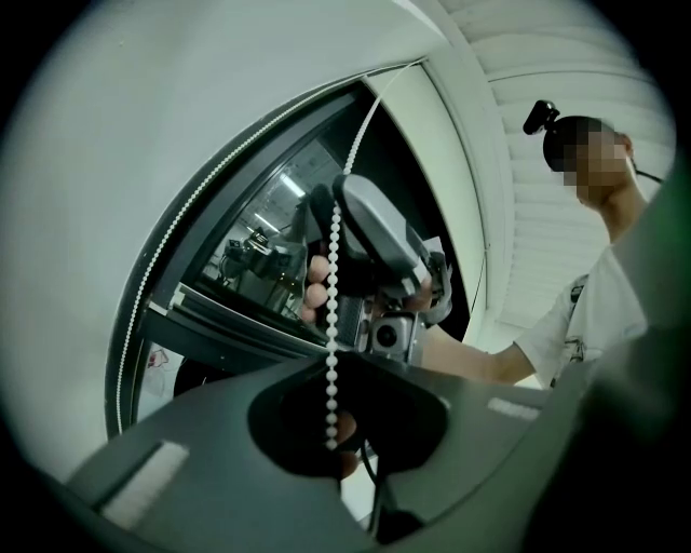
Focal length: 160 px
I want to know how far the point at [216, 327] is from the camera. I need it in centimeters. The range from the camera to the point at [216, 327] is 21.7 centimeters.
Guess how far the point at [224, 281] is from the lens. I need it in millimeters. The depth of the point at [224, 281] is 232 millimeters.
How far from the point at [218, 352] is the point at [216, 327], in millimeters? The direct distance between the point at [216, 327] and the point at [218, 352] works out to 48 millimeters.
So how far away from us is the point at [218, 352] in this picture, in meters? The point at [218, 352] lies at roughly 0.222 meters from the camera.
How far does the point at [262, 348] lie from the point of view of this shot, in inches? The distance between the lens and the point at [262, 348] is 10.6 inches.
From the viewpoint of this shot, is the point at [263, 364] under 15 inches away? yes
